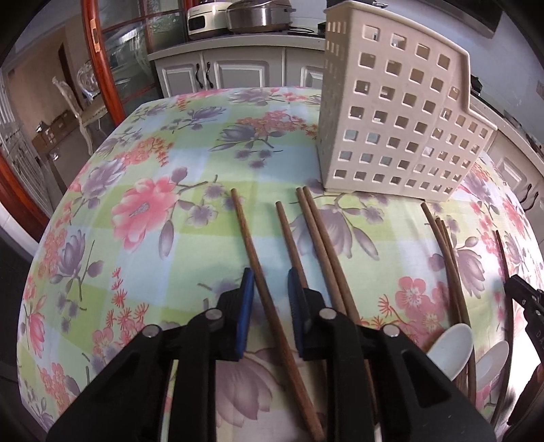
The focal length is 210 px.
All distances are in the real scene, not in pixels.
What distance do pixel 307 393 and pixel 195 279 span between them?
103 mm

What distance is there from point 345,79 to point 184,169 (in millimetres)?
171

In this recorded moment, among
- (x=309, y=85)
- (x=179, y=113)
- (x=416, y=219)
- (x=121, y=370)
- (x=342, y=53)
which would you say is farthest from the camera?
(x=309, y=85)

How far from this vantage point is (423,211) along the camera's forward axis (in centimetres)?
15.7

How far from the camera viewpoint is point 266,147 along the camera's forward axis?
0.706ft

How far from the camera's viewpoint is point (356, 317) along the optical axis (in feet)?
0.366

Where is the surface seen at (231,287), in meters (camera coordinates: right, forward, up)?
(-0.026, 0.129, -0.041)

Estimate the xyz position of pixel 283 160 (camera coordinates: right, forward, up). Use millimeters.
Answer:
(12, 201, 62)

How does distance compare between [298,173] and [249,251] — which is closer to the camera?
[249,251]

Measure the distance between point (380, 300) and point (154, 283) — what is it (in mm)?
158

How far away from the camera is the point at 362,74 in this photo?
0.291 feet

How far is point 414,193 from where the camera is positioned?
162 mm

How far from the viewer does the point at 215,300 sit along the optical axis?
0.408 feet

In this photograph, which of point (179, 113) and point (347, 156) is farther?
point (179, 113)

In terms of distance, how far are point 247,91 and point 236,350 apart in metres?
0.391

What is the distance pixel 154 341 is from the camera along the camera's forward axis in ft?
0.184

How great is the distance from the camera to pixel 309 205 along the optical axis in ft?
0.535
